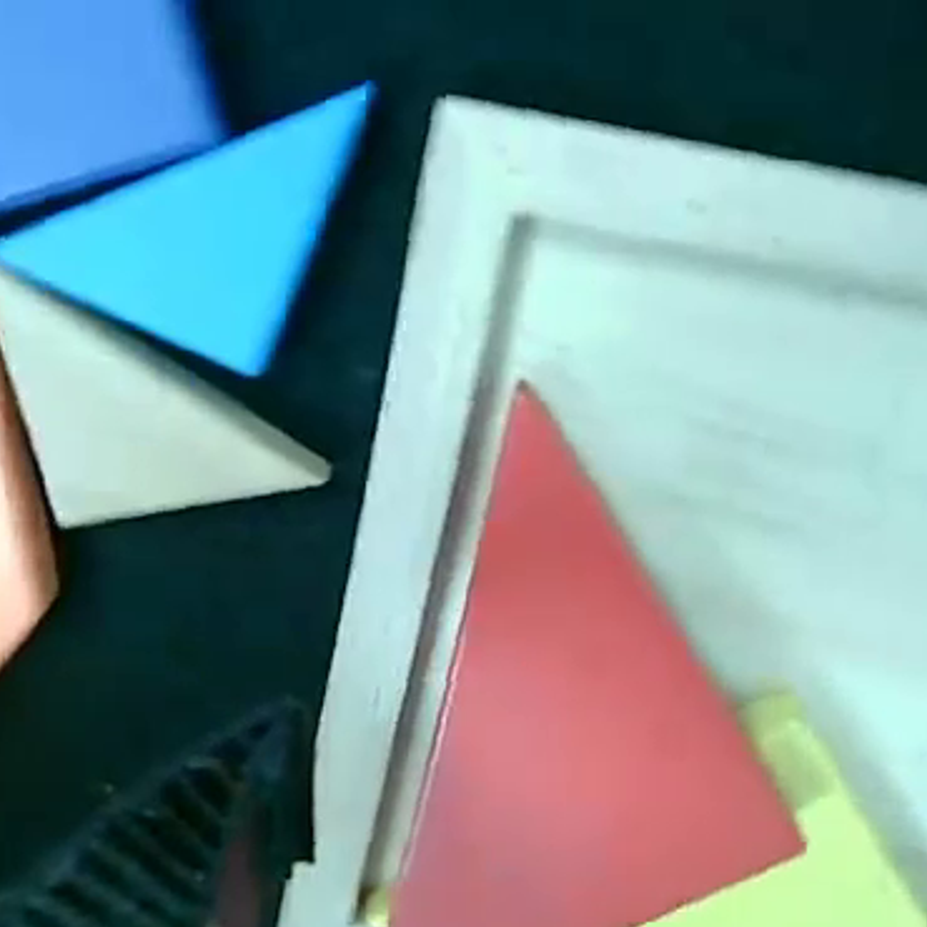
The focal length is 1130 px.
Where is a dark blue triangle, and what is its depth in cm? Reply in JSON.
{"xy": [31, 98], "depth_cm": 13.1}
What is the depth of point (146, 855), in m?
0.102
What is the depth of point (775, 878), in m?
0.173
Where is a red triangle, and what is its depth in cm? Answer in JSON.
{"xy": [572, 730], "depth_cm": 15.7}
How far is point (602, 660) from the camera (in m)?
0.154
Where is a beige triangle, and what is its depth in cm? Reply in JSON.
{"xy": [116, 424], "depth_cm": 14.6}
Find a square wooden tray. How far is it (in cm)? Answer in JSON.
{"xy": [883, 527], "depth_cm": 14.9}
